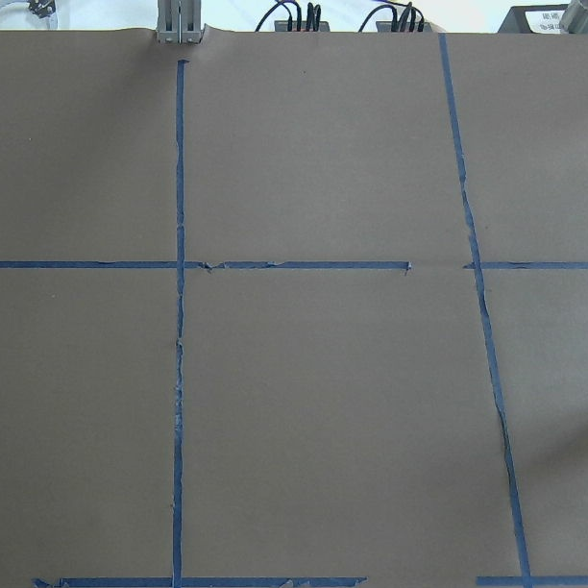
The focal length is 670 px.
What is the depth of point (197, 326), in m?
0.864
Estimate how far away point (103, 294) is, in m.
0.884
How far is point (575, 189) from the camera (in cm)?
94.1
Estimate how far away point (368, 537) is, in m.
0.773
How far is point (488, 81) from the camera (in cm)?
101.3
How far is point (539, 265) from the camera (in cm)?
89.7
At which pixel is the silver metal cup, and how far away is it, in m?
(580, 16), 1.074 m
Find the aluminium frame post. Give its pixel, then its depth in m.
(178, 21), 0.991 m
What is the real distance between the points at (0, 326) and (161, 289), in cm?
21.3
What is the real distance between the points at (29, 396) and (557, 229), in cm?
74.6
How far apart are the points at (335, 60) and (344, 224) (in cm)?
28.6
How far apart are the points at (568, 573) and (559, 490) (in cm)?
9.3
